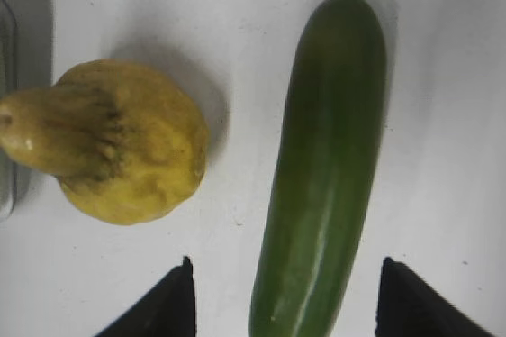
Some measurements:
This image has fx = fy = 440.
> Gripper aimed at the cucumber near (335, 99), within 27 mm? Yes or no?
no
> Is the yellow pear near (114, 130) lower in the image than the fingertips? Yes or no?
no
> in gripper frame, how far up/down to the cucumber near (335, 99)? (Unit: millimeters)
38 mm up
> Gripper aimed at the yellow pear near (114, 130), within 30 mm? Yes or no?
no
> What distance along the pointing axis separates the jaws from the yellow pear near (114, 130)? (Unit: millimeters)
64 mm
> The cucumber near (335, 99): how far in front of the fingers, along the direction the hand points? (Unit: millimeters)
72 mm
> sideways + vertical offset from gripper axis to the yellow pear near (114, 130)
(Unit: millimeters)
63 mm to the left, 28 mm up
